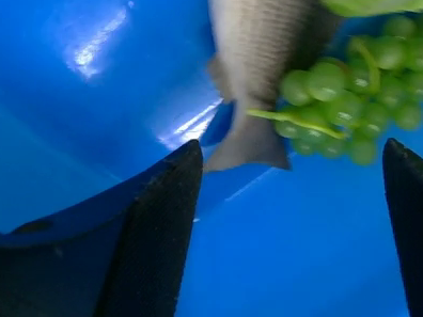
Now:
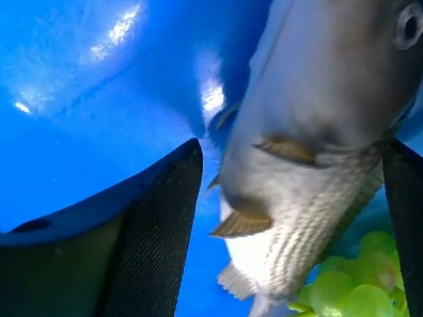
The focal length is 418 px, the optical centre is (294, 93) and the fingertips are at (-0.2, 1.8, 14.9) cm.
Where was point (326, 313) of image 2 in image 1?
[295, 97]
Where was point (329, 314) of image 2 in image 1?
[298, 98]
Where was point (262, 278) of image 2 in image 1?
[240, 70]
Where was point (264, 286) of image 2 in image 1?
[242, 82]
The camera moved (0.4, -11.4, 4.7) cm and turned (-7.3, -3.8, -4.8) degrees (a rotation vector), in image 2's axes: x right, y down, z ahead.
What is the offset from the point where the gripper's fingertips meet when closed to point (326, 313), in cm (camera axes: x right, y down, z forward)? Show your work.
Match in image 1: (295, 97)
Lens distortion: small
Without the rotation = (295, 97) rotated by (7.3, 3.8, 4.8) degrees = (325, 45)
Parallax in y = 45 − 313 = -268 px
Pixels from centre = 45 − 93 = -48 px
Depth = (focal length × move down − pixels from centre × move ahead) ÷ parallax = (418 × (-11.4) − (-48) × 4.7) ÷ (-268) = (-4765.2 − (-225.6)) ÷ (-268) = -4539.6 ÷ (-268) = 16.9 cm
Right of the camera = (x − centre x) × depth ÷ focal length = (326 − 294) × 16.9 ÷ 418 = 1.3 cm
Down from the camera = (y − centre y) × depth ÷ focal length = (313 − 93) × 16.9 ÷ 418 = 8.9 cm
Offset = (right, down, depth) − fingertips = (1.3, 8.9, 16.9) − (-0.2, 1.8, 14.9) = (1.5, 7.1, 2.0) cm
Between the fingers? no
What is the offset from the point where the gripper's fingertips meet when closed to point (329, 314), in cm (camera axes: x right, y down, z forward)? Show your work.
Match in image 1: (298, 98)
Lens distortion: small
Without the rotation = (298, 98) rotated by (7.3, 3.8, 4.8) degrees = (328, 46)
Parallax in y = 46 − 314 = -268 px
Pixels from centre = 46 − 93 = -47 px
Depth = (focal length × move down − pixels from centre × move ahead) ÷ parallax = (418 × (-11.4) − (-47) × 4.7) ÷ (-268) = (-4765.2 − (-220.9)) ÷ (-268) = -4544.3 ÷ (-268) = 17.0 cm
Right of the camera = (x − centre x) × depth ÷ focal length = (329 − 294) × 17.0 ÷ 418 = 1.4 cm
Down from the camera = (y − centre y) × depth ÷ focal length = (314 − 93) × 17.0 ÷ 418 = 9.0 cm
Offset = (right, down, depth) − fingertips = (1.4, 9.0, 17.0) − (-0.2, 1.8, 14.9) = (1.6, 7.2, 2.1) cm
Between the fingers? no
